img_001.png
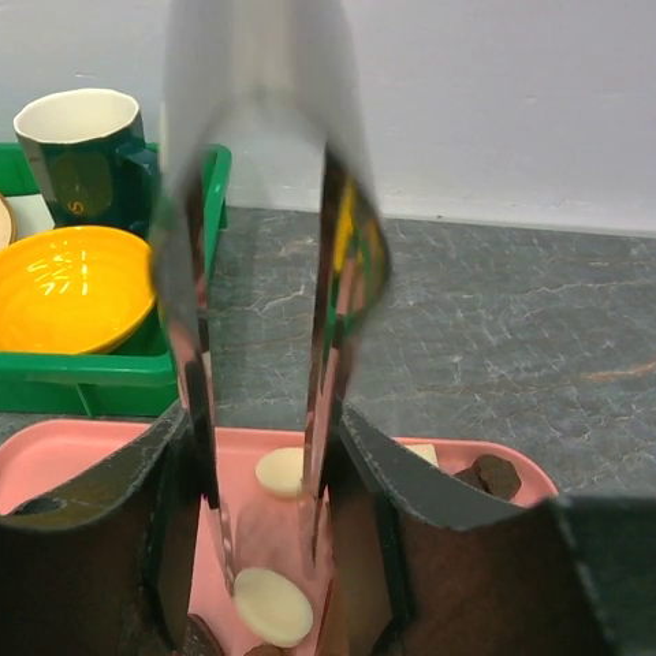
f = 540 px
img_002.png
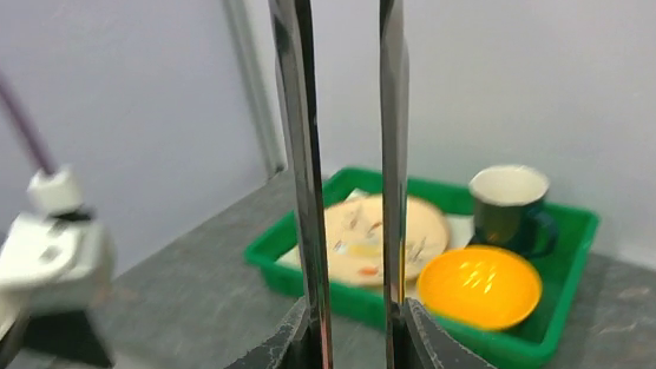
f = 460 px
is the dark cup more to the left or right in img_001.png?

left

